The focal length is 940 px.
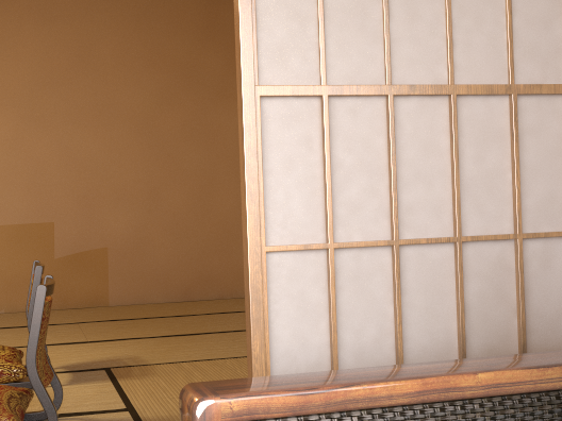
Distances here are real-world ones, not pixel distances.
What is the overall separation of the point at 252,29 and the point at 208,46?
20.1 ft

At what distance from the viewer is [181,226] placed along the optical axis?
7.70m

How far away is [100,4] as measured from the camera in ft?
24.7

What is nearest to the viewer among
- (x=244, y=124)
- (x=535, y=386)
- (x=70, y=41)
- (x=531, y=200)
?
(x=535, y=386)

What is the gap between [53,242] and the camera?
7.42m

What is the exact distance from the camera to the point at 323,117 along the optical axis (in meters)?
1.79

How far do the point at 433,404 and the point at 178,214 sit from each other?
21.0 ft

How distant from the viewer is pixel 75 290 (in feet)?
24.5

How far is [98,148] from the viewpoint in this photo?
751cm

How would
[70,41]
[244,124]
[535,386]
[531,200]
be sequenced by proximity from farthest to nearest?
[70,41]
[531,200]
[244,124]
[535,386]

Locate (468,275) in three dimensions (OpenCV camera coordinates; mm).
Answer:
(550, 191, 2774)

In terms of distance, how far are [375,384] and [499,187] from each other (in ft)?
5.66

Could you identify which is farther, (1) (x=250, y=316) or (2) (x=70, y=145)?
(2) (x=70, y=145)

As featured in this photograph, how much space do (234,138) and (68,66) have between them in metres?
1.46

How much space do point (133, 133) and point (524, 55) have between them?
4793 mm

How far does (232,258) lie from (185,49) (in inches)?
69.5

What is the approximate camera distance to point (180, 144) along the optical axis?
7695mm

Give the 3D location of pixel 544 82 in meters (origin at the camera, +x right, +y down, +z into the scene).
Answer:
(0.93, -0.45, 3.33)

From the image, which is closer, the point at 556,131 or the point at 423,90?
the point at 423,90

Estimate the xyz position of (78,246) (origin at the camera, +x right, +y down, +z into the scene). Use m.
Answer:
(-1.61, 0.28, 7.47)

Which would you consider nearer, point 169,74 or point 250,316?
point 250,316

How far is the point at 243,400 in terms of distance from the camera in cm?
131

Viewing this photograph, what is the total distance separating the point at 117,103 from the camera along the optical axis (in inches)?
297
